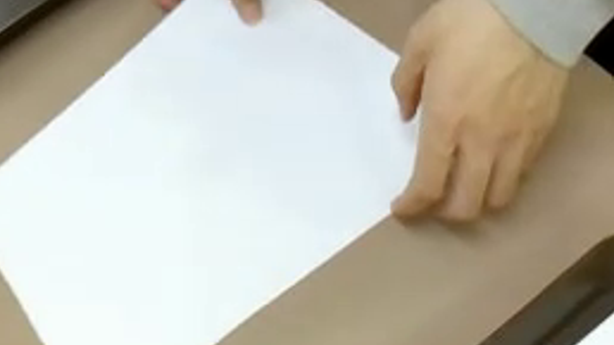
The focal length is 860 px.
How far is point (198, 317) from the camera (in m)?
0.524
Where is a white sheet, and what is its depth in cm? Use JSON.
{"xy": [234, 155], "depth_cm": 56.8}
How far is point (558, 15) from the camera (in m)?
0.419
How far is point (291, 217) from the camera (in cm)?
53.6
